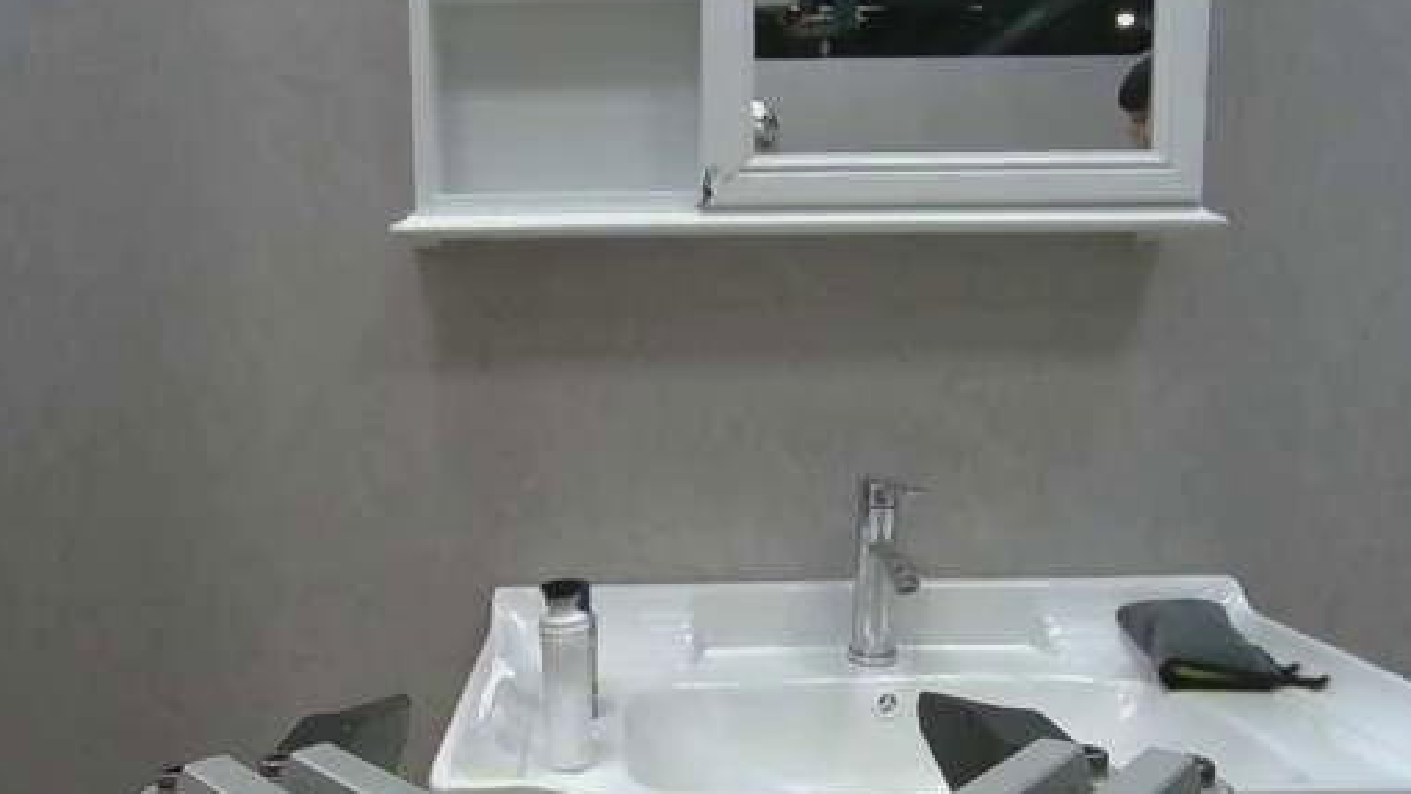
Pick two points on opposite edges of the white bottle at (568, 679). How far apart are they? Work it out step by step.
True span ≈ 14.8 cm
Opposite edges: (568, 582), (568, 770)
Apparent span = 770 - 582 = 188 px
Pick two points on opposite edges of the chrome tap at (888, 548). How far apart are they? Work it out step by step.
True span ≈ 18.9 cm
Opposite edges: (880, 666), (894, 481)
Apparent span = √((894 - 880)² + (666 - 481)²) = 186 px
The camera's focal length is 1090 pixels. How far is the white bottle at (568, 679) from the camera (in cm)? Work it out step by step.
Distance from the camera = focal length · true span / apparent span = 1090 · 14.8 / 188 = 85.8 cm
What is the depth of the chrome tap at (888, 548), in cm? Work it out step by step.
Distance from the camera = focal length · true span / apparent span = 1090 · 18.9 / 186 = 110.8 cm
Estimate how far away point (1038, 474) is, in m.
1.14
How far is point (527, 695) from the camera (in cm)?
99.4
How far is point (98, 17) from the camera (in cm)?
107.6
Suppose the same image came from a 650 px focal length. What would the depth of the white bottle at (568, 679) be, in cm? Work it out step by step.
Distance from the camera = focal length · true span / apparent span = 650 · 14.8 / 188 = 51.2 cm
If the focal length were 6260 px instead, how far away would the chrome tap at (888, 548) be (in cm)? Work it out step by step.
Distance from the camera = focal length · true span / apparent span = 6260 · 18.9 / 186 = 636.1 cm
